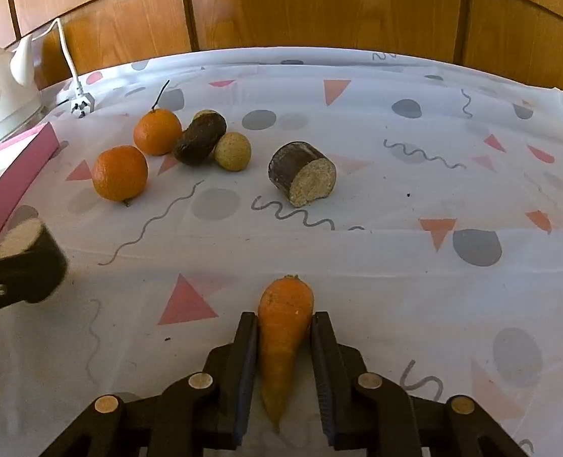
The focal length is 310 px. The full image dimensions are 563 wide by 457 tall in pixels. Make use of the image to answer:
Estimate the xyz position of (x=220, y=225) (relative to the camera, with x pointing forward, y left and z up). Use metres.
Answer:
(0.172, 0.034, 0.002)

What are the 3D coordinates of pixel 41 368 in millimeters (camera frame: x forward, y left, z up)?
(101, 113, -64)

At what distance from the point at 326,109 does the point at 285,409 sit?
250 mm

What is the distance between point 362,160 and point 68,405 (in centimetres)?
22.8

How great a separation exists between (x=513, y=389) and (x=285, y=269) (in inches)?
4.76

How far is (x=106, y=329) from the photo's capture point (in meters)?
0.121

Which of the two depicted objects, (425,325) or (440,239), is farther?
(440,239)

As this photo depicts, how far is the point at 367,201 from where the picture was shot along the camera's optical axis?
0.597ft

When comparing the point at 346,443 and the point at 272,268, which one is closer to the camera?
the point at 346,443

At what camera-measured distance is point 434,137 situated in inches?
9.29

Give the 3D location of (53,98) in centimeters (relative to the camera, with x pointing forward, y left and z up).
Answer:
(40.5, 40.3, 23.5)

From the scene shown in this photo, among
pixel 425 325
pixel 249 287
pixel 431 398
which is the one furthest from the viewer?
pixel 249 287

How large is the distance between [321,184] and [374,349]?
3.86 inches

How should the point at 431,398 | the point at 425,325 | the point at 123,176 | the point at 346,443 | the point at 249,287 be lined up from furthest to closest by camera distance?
the point at 123,176
the point at 249,287
the point at 425,325
the point at 431,398
the point at 346,443

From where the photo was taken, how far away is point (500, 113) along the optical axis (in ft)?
0.798

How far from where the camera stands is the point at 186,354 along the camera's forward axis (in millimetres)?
115

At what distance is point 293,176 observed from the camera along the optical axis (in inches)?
6.56

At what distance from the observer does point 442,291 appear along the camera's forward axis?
13.0cm

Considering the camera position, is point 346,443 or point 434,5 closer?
point 346,443

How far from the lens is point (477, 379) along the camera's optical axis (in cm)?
9.7

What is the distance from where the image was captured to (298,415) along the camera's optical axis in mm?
96

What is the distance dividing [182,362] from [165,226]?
86 millimetres

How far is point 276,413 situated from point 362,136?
0.212m
